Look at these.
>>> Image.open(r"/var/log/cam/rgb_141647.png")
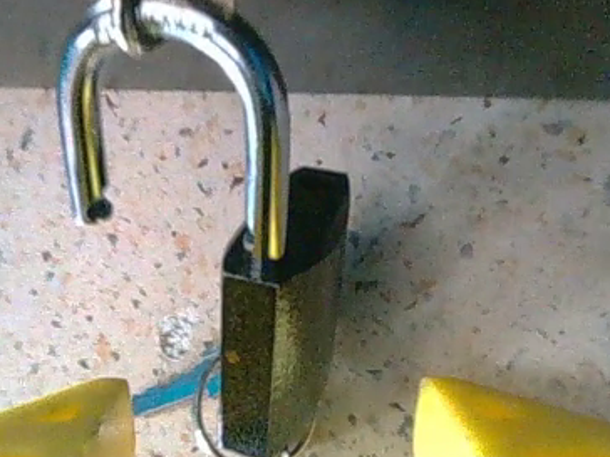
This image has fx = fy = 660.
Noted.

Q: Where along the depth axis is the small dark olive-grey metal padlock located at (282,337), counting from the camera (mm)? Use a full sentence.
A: The estimated depth of the small dark olive-grey metal padlock located at (282,337) from the camera is 86 millimetres.
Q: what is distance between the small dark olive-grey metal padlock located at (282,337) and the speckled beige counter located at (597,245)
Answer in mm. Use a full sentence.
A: Between the small dark olive-grey metal padlock located at (282,337) and the speckled beige counter located at (597,245), the distance is 47 millimetres.
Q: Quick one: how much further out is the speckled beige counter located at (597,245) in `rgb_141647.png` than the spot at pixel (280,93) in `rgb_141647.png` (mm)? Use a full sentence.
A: The camera's distance to the speckled beige counter located at (597,245) in `rgb_141647.png` is greater than its distance to the spot at pixel (280,93) in `rgb_141647.png` by 31 millimetres.
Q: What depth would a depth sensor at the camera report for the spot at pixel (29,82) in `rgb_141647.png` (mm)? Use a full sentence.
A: The camera's distance to the spot at pixel (29,82) in `rgb_141647.png` comes out to 144 millimetres.
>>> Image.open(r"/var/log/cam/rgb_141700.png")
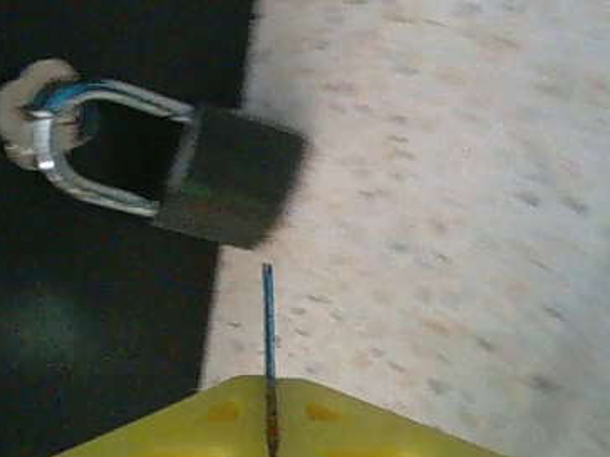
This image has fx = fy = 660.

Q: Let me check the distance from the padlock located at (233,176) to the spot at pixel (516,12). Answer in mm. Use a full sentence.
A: Measured point to point, the padlock located at (233,176) and the spot at pixel (516,12) are 68 millimetres apart.
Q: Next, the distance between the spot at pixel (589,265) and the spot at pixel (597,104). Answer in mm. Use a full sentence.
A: In the real scene, the spot at pixel (589,265) and the spot at pixel (597,104) are separated by 27 millimetres, point to point.
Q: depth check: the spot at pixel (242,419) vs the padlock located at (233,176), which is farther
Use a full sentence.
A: Depth comparison of the spot at pixel (242,419) and the padlock located at (233,176): the farther is the padlock located at (233,176).
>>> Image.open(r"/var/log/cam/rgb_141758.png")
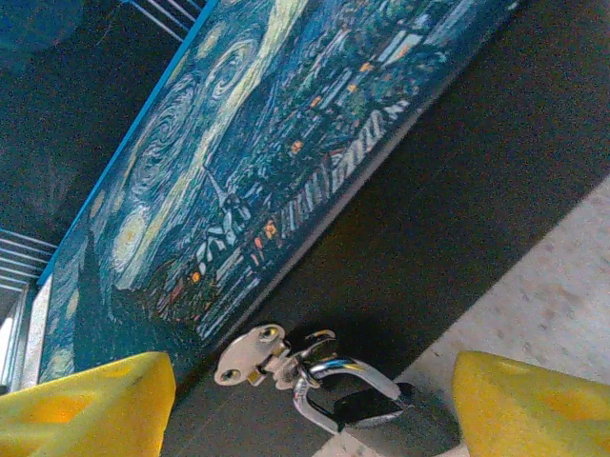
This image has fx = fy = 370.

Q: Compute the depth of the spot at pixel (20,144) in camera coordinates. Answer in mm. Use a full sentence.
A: Looking through the camera, the spot at pixel (20,144) is about 579 millimetres away.
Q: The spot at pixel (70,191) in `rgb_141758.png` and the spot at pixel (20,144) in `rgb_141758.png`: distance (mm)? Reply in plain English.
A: Straight-line distance, the spot at pixel (70,191) in `rgb_141758.png` to the spot at pixel (20,144) in `rgb_141758.png`: 101 millimetres.
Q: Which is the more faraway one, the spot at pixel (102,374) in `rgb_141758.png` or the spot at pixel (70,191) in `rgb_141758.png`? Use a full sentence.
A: Measured from the camera, the farther of the spot at pixel (102,374) in `rgb_141758.png` and the spot at pixel (70,191) in `rgb_141758.png` is the spot at pixel (70,191) in `rgb_141758.png`.
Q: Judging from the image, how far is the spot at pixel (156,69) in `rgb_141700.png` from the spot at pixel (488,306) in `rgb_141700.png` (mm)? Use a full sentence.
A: Measured in 3D, the distance from the spot at pixel (156,69) in `rgb_141700.png` to the spot at pixel (488,306) in `rgb_141700.png` is 92 millimetres.
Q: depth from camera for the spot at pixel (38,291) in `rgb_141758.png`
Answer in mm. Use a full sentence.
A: The estimated depth of the spot at pixel (38,291) in `rgb_141758.png` from the camera is 662 millimetres.
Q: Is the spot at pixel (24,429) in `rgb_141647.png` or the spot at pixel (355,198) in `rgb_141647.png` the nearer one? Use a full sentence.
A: Checking the spot at pixel (24,429) in `rgb_141647.png` against the spot at pixel (355,198) in `rgb_141647.png`, the one with less depth is the spot at pixel (24,429) in `rgb_141647.png`.
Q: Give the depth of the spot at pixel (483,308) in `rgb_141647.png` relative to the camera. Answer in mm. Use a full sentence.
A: The distance between the lens and the spot at pixel (483,308) in `rgb_141647.png` is 103 millimetres.
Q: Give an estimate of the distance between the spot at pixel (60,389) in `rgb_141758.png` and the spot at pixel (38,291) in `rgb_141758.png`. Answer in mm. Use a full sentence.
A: The 3D distance between the spot at pixel (60,389) in `rgb_141758.png` and the spot at pixel (38,291) in `rgb_141758.png` comes to 735 millimetres.
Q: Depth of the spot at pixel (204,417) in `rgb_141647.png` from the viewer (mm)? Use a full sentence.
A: The spot at pixel (204,417) in `rgb_141647.png` appears at a camera distance of 123 millimetres.
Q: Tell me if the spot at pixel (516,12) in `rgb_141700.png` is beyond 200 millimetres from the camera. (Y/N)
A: N.
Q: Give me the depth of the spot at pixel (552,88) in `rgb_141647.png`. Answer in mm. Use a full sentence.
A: Looking through the camera, the spot at pixel (552,88) in `rgb_141647.png` is about 94 millimetres away.
